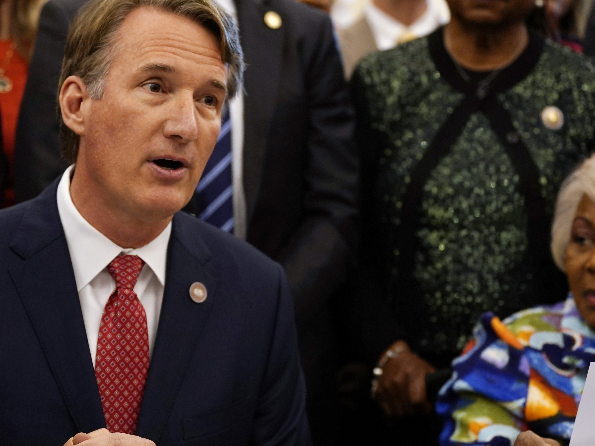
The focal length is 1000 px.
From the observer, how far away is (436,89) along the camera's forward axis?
11.4ft

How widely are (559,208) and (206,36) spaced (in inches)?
52.5

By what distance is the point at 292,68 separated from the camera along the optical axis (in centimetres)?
343

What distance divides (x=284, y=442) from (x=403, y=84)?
1.60 meters

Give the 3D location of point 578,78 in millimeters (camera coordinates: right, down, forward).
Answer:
(967, -495, 3460)

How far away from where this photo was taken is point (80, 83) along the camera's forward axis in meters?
2.33

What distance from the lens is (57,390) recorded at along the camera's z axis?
6.72 ft

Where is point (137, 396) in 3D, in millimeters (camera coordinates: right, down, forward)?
(-349, 377, 2153)

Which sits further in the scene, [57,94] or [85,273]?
[57,94]

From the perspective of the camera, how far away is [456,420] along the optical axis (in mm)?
2757

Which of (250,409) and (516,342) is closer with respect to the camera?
(250,409)

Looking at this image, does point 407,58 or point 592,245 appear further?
point 407,58

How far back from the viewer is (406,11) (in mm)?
4993

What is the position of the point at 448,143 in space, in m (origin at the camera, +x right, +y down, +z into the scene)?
(0.51, -0.27, 3.37)

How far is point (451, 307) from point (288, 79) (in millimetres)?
944

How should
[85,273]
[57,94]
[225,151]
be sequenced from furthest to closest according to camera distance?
[225,151] → [57,94] → [85,273]

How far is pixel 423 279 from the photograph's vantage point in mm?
3359

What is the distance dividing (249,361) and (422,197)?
4.09ft

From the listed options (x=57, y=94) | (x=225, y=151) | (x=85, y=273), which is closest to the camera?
(x=85, y=273)

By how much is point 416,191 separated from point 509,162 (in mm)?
318

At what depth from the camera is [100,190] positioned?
7.44 feet

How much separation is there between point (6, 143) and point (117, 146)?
1.57 metres

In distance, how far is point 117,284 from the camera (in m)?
2.21
